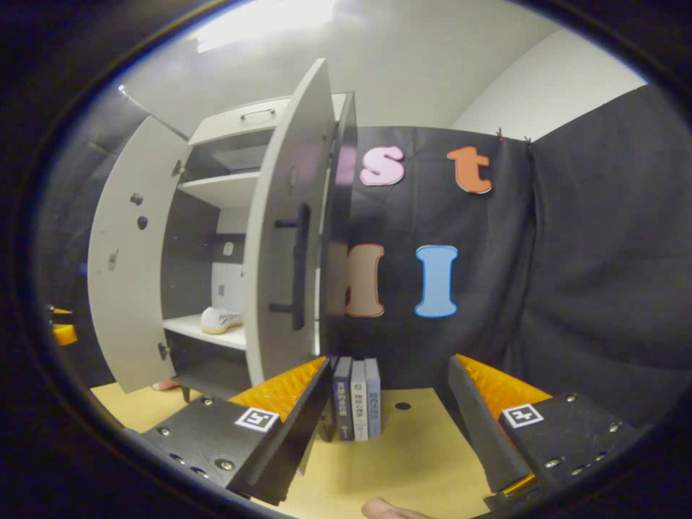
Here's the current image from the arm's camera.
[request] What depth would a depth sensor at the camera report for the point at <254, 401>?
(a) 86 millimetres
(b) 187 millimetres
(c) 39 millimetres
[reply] a
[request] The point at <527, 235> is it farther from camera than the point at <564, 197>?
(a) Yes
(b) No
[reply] a
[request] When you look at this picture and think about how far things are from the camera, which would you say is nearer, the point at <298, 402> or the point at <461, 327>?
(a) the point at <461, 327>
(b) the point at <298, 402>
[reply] b
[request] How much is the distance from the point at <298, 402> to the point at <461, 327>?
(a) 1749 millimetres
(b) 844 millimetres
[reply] b
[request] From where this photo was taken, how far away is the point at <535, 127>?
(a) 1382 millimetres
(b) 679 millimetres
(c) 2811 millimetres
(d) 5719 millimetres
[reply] b
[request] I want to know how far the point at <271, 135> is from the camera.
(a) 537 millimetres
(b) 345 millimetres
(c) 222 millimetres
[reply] a
